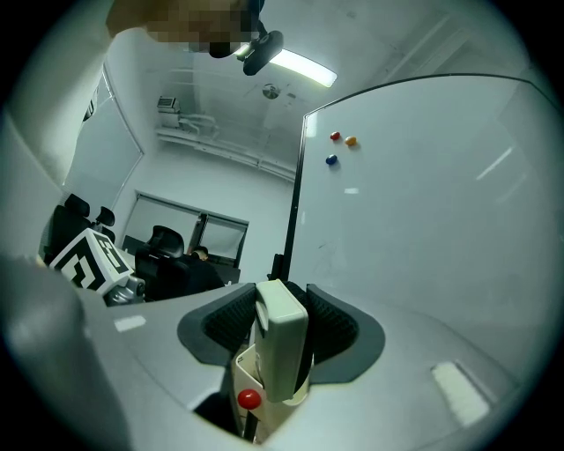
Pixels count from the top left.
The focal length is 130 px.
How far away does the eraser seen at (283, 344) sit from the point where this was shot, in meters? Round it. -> 0.07 m
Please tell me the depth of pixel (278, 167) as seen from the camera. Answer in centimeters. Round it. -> 227 cm
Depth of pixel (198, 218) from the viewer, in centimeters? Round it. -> 204 cm
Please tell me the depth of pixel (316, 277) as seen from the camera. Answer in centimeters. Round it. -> 22 cm
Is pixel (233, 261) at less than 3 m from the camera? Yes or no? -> Yes
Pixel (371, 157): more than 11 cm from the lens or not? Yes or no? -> Yes
